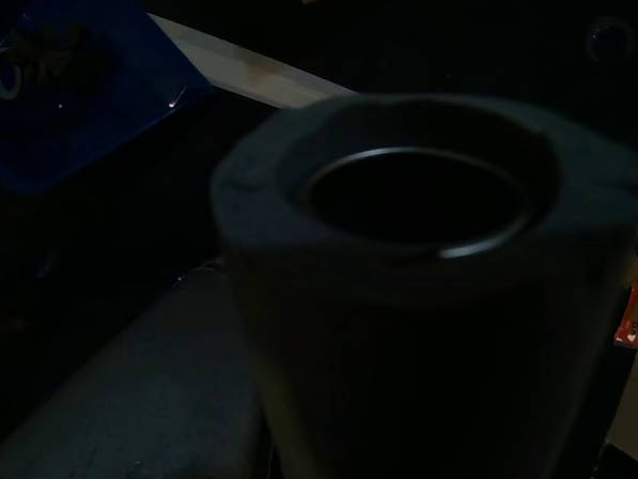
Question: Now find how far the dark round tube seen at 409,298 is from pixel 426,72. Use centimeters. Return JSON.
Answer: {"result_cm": 45.8}

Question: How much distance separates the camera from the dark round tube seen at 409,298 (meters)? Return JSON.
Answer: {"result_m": 0.075}

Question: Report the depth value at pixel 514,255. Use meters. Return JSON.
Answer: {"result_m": 0.092}

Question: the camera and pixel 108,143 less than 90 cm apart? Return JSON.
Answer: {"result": true}

